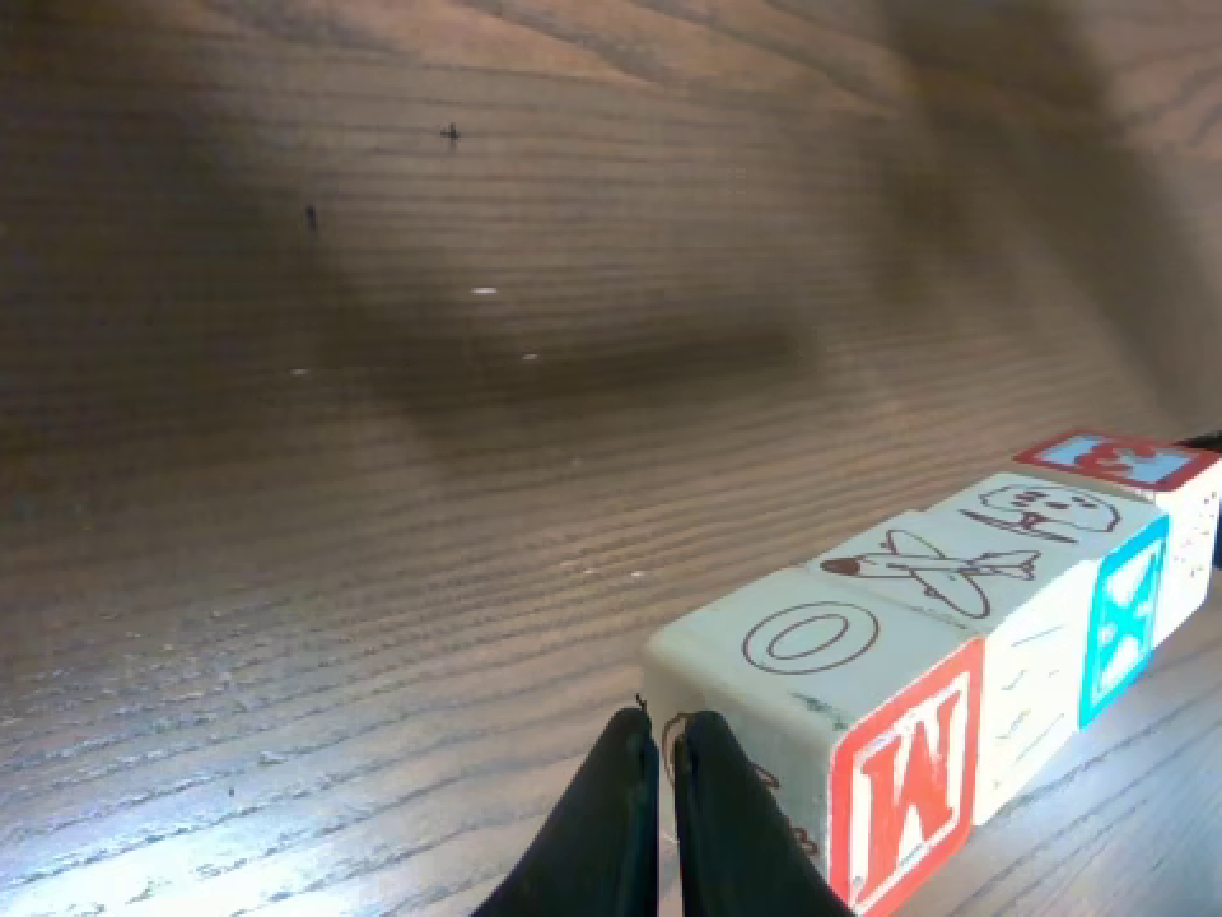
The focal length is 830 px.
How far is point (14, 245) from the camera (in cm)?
13.7
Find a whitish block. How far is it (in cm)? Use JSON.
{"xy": [836, 676], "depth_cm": 9.2}
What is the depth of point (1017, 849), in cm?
29.0
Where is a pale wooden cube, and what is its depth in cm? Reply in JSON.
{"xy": [996, 574], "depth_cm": 11.4}
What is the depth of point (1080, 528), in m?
0.127
